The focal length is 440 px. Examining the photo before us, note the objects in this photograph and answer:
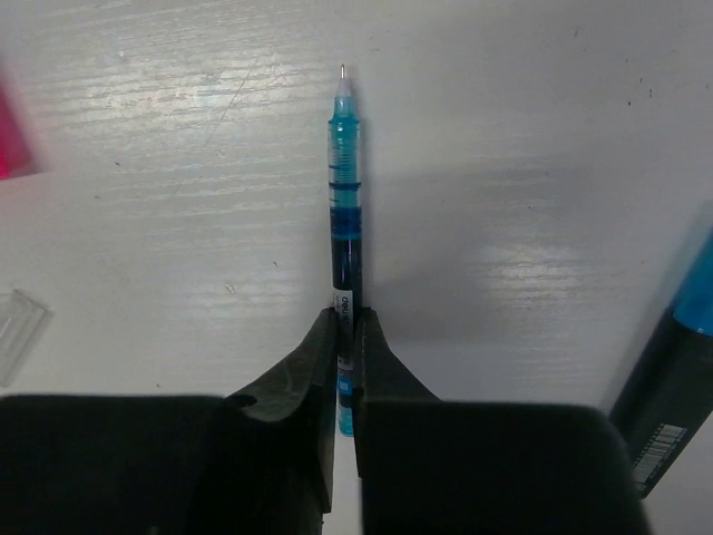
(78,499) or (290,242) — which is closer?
(78,499)

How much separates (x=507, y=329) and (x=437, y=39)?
0.093 m

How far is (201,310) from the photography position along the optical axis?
150 millimetres

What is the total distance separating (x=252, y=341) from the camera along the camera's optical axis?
0.507 feet

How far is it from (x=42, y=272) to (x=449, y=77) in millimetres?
146

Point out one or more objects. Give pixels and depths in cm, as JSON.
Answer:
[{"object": "blue-and-black marker", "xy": [667, 379], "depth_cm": 14.0}, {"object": "blue pen", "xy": [344, 178], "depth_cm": 12.5}]

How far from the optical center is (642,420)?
147 mm

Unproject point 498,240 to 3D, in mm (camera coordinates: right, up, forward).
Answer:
(42, 8, 137)

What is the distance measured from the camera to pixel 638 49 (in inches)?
4.58

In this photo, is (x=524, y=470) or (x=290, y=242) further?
(x=290, y=242)

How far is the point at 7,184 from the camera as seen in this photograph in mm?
136

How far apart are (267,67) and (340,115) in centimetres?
2.5

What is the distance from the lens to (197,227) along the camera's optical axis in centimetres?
13.9

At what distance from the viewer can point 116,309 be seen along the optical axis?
0.497ft

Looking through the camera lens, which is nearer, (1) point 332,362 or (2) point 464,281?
(1) point 332,362

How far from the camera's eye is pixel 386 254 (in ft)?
0.461

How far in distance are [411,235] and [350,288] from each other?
2.5cm

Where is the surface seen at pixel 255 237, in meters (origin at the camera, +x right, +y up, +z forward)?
(-0.035, 0.008, 0.140)
